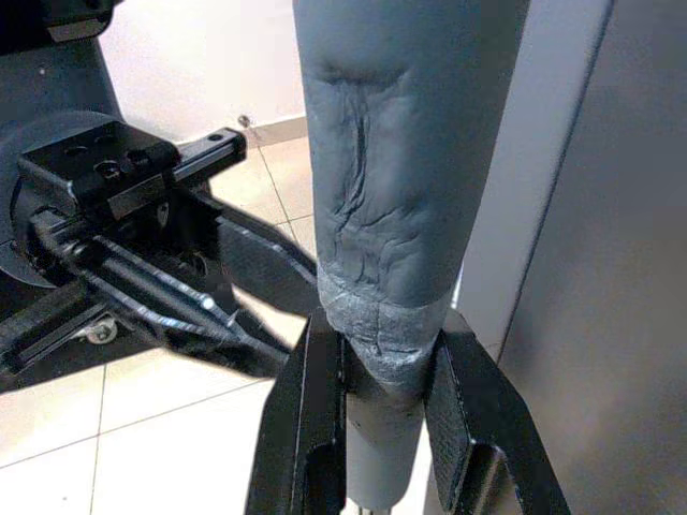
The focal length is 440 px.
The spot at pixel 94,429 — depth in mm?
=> Approx. 935 millimeters.
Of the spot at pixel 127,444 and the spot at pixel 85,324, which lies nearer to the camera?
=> The spot at pixel 85,324.
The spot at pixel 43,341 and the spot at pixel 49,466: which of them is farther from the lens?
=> The spot at pixel 49,466.
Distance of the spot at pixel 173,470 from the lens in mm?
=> Approx. 855 millimeters.
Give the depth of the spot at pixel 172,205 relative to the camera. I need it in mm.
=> Approx. 146 millimeters.
